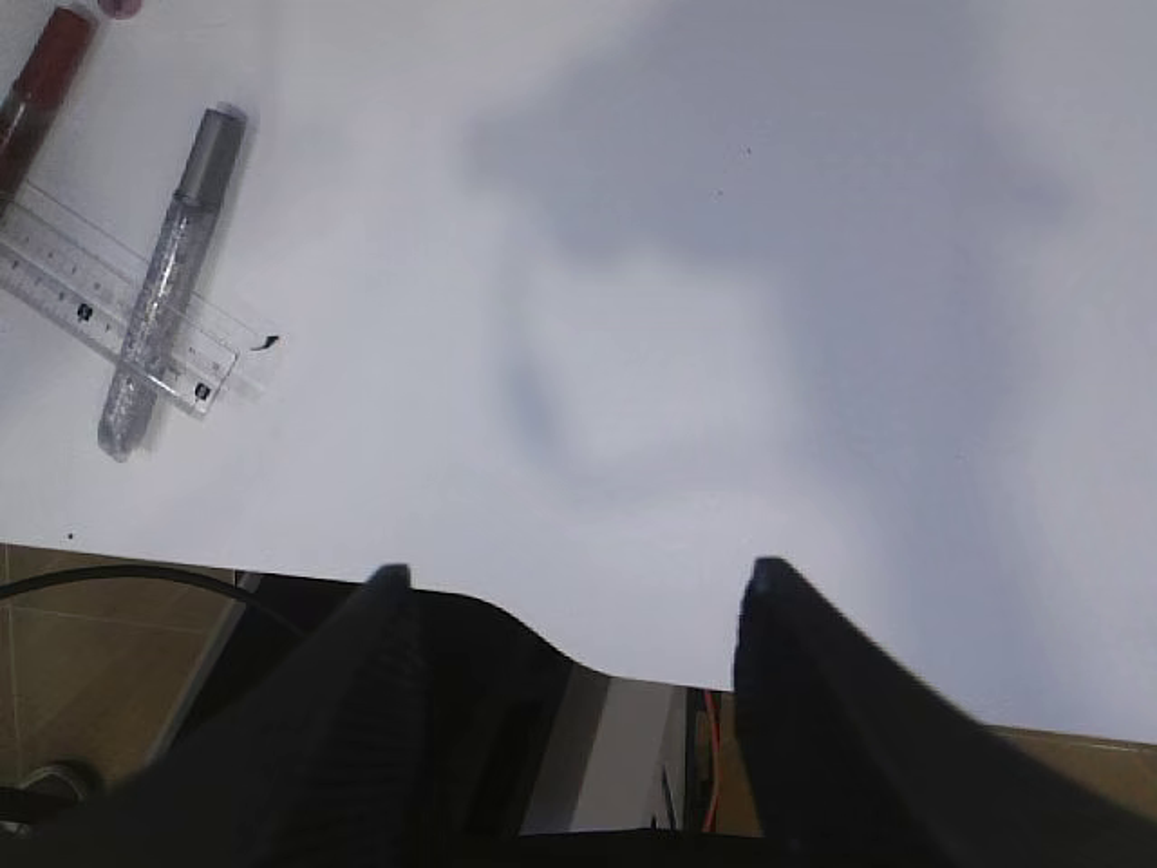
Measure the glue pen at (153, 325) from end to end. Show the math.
True span ≈ 12.9 cm
Edge pixels: (110, 455), (226, 113)
Apparent span = √((226 − 110)² + (455 − 113)²) = 361 px
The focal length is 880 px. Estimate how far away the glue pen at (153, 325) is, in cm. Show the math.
Depth = focal length × true span ÷ apparent span = 880 × 12.9 ÷ 361 = 31.4 cm
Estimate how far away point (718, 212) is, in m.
0.291
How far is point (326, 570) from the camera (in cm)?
33.0
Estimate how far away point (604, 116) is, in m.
0.290
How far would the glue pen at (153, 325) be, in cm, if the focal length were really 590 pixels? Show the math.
Depth = focal length × true span ÷ apparent span = 590 × 12.9 ÷ 361 = 21.1 cm
